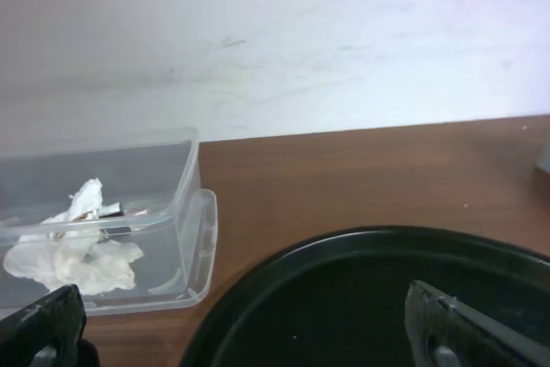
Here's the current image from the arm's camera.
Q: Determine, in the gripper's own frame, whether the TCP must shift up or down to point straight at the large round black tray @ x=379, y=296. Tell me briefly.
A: It's down in the gripper's frame.
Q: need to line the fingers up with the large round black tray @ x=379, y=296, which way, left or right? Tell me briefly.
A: That's right.
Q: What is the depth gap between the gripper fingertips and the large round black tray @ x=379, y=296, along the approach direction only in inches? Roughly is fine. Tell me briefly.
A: 6 inches from the fingertips.
